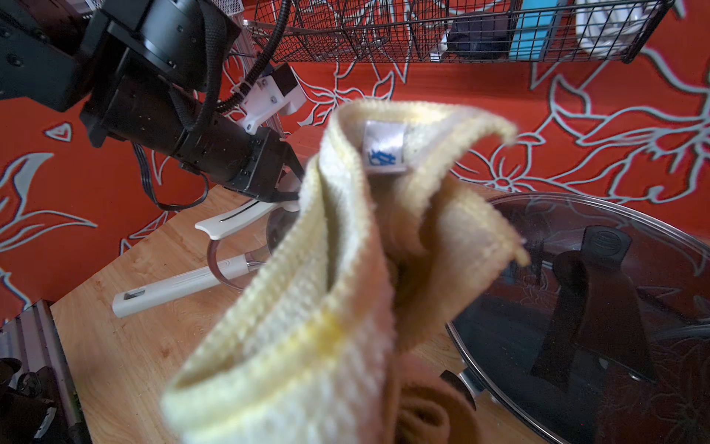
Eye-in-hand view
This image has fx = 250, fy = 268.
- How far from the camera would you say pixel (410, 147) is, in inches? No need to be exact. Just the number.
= 3
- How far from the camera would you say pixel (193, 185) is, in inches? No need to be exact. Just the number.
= 30
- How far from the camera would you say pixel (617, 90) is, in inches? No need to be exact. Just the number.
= 14
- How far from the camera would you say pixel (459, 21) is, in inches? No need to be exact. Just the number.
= 13
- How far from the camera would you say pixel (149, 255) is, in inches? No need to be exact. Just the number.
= 23
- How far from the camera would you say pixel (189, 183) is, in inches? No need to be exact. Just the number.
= 29
